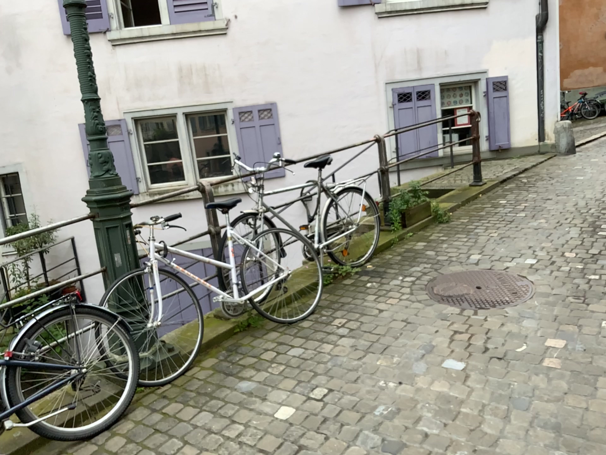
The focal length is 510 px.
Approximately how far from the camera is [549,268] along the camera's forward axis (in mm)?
3678

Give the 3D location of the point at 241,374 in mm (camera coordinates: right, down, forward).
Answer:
(-318, 827, 2871)

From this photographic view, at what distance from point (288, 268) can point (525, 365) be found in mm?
1686

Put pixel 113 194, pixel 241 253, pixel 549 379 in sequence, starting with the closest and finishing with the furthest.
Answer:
pixel 549 379
pixel 113 194
pixel 241 253

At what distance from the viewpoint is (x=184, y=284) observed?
3125 mm

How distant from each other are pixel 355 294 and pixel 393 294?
285 millimetres

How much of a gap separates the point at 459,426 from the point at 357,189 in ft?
7.61

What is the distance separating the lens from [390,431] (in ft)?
7.29

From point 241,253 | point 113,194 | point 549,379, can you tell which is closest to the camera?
point 549,379

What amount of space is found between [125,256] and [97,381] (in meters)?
0.71

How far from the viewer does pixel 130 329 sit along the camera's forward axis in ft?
9.08

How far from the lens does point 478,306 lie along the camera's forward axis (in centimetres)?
327

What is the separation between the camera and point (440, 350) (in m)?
2.81

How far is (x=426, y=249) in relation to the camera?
14.8 ft

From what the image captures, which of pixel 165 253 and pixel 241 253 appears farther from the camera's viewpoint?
pixel 241 253

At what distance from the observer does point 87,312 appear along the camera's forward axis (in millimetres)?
2631

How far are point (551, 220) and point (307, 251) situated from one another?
2.38 m

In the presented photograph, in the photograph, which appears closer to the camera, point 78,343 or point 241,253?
point 78,343

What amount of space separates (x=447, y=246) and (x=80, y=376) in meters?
3.15

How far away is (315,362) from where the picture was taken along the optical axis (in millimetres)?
2885

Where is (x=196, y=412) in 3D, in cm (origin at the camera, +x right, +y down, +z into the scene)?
(-51, 93, 257)

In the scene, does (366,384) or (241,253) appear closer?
(366,384)

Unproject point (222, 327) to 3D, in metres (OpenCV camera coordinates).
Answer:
(-0.51, 0.67, 3.44)
